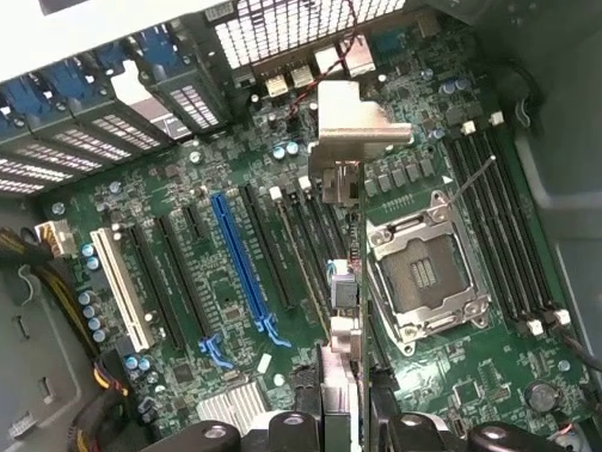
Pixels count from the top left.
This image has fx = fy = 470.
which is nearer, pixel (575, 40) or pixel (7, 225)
Pixel (575, 40).
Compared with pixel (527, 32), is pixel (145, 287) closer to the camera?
No.
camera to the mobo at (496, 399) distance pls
About 33 cm.
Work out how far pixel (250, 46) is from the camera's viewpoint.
About 27 cm.
